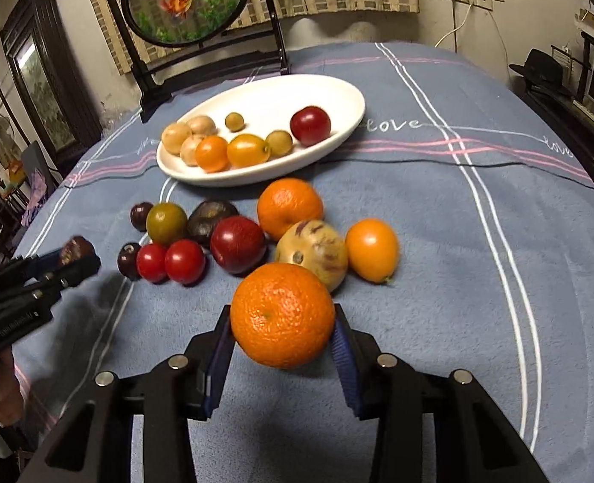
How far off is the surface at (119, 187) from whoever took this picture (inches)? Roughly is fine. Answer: 12 inches
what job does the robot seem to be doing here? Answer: It looks like it's sorting or moving fruit between the table and the plate.
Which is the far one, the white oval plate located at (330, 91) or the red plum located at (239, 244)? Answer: the white oval plate
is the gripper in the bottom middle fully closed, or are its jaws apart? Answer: Jaws apart, around an orange fruit
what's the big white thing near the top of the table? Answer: A white oval plate
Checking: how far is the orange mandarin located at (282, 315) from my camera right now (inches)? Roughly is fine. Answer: 4 inches
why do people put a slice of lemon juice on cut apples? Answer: The acid in lemon juice slows the browning of the cut surface.
